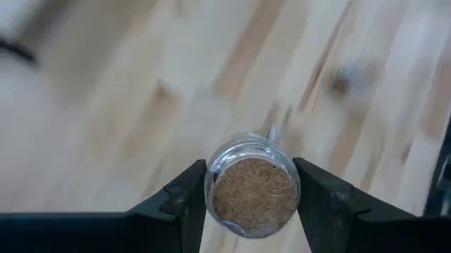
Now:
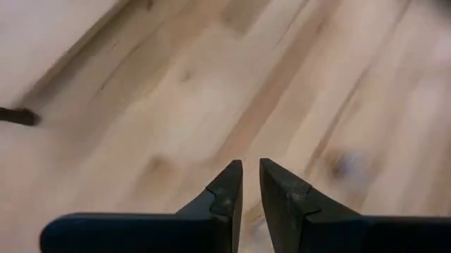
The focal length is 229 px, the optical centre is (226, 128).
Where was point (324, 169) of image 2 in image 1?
[324, 88]
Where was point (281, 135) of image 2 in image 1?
[278, 59]
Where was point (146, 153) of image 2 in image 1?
[149, 85]
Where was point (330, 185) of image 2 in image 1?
[332, 103]
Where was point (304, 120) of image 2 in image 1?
[299, 43]
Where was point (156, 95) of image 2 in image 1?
[150, 29]
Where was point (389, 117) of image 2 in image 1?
[382, 35]
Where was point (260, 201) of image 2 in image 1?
[266, 122]
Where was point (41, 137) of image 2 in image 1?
[43, 77]
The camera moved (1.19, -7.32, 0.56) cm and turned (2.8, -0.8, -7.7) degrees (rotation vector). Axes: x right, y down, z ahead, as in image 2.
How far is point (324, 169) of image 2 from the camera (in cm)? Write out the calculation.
Same point in image 1: (324, 88)
Lens distortion: small
Without the rotation = (324, 88) rotated by (-2.8, 0.8, 7.7) degrees = (331, 113)
Disparity in y = 113 − 169 = -56 px
Pixels from centre = 113 − 128 = -15 px
Depth = (focal length × move down − pixels from centre × move ahead) ÷ disparity = (229 × (-7.32) − (-15) × 0.56) ÷ (-56) = (-1676.28 − (-8.4)) ÷ (-56) = -1667.88 ÷ (-56) = 29.8 cm
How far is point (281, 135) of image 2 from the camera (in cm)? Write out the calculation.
Same point in image 1: (278, 59)
Lens distortion: small
Without the rotation = (278, 59) rotated by (-2.8, 0.8, 7.7) degrees = (289, 78)
Disparity in y = 78 − 135 = -57 px
Pixels from centre = 78 − 128 = -50 px
Depth = (focal length × move down − pixels from centre × move ahead) ÷ disparity = (229 × (-7.32) − (-50) × 0.56) ÷ (-57) = (-1676.28 − (-28)) ÷ (-57) = -1648.28 ÷ (-57) = 28.9 cm
